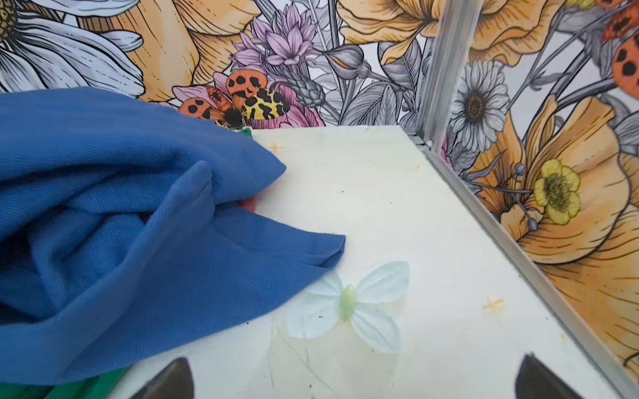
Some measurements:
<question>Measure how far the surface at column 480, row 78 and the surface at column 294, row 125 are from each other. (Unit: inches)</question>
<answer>11.2 inches</answer>
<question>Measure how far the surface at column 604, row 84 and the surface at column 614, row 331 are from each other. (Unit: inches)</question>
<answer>8.3 inches</answer>
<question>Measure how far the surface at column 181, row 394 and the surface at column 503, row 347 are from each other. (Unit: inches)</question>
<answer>9.5 inches</answer>
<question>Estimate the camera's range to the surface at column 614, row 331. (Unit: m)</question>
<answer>0.275 metres</answer>
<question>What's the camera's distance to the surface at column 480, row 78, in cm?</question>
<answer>41.4 centimetres</answer>
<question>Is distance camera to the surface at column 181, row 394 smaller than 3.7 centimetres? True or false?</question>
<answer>false</answer>
